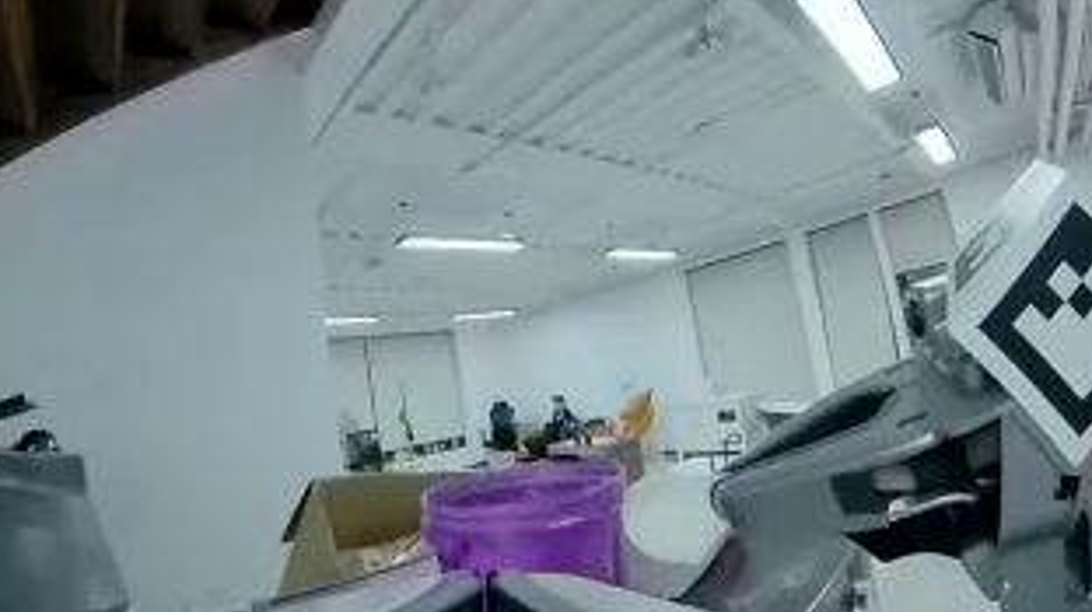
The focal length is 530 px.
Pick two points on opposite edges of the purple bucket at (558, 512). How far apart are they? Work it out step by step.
Real size ≈ 14.1 cm
Edges: (425, 522), (617, 522)
Size in pixels = 617 - 425 = 192 px
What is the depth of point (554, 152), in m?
3.26
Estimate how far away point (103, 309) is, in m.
1.27
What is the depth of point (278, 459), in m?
1.56
